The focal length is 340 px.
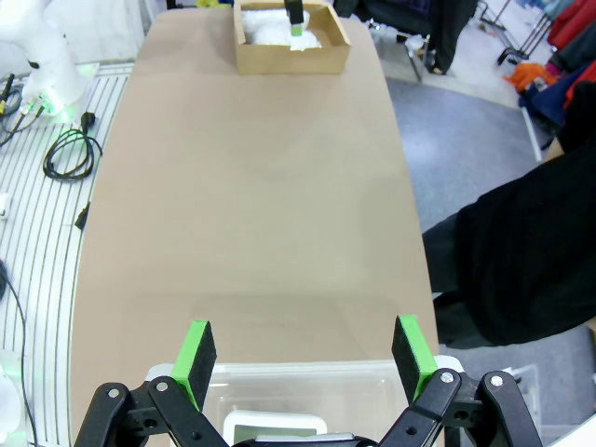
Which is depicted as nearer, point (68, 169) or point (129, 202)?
point (129, 202)

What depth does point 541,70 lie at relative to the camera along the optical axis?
7.391 ft

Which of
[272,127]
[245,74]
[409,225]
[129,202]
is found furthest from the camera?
[245,74]

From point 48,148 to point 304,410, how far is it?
33.10 inches

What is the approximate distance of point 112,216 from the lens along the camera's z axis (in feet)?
1.707

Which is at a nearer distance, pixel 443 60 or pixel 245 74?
pixel 245 74

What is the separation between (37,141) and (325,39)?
2.656 feet

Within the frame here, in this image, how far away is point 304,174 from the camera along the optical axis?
608 millimetres

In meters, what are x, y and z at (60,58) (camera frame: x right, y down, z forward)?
(-0.591, -0.429, 0.617)

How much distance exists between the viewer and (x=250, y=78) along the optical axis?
2.249ft

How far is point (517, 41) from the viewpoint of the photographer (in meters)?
2.810

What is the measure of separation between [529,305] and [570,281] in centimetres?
10.8

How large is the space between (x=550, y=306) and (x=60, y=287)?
37.34 inches

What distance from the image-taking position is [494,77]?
2.456 m

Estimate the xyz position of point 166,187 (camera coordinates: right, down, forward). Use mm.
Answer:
(-229, -75, 556)

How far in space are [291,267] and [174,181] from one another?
0.828ft

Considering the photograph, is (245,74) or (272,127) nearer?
(272,127)

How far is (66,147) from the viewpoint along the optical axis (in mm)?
697

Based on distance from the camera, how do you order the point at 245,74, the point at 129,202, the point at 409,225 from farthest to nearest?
the point at 245,74 > the point at 409,225 > the point at 129,202

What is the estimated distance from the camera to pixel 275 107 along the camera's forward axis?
2.171ft

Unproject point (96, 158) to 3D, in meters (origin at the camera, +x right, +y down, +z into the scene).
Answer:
(-0.481, -0.171, 0.697)

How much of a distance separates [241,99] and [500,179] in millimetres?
1956

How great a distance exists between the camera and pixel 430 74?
7.288 ft
